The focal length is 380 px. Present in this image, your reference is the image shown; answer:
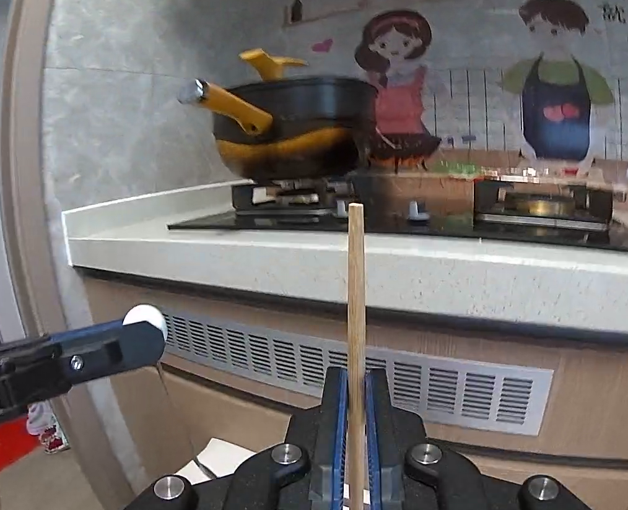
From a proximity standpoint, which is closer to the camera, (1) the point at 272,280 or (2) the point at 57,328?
(1) the point at 272,280

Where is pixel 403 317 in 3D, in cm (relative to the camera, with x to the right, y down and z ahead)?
(8.5, 6.0, 35.3)

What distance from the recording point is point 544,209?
0.48 metres

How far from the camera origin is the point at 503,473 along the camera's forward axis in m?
0.33

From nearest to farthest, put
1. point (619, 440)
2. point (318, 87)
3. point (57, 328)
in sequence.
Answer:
point (619, 440) → point (318, 87) → point (57, 328)

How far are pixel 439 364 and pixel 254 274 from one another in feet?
0.69

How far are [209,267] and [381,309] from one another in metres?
0.21

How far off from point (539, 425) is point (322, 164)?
48.2 centimetres

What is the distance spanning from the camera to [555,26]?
61.0 centimetres

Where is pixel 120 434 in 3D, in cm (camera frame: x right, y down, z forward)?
(-45.1, 39.1, 71.7)

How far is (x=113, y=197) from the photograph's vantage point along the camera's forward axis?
0.72 m

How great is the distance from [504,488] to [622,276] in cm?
25.3

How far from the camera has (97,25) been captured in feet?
1.96

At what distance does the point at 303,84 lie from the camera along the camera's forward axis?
1.749ft

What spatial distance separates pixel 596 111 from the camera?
61.8 cm

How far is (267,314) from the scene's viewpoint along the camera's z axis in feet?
1.42

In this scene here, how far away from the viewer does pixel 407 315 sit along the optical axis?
35.0 cm

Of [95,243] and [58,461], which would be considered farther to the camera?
[58,461]

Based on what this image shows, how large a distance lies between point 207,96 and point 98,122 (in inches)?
17.09

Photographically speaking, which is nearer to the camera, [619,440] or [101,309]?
[619,440]

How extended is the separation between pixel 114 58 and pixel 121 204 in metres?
0.32

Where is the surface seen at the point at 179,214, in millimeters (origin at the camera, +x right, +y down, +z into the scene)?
(-319, -98, 866)

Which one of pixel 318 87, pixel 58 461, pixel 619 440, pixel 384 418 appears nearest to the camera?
pixel 384 418
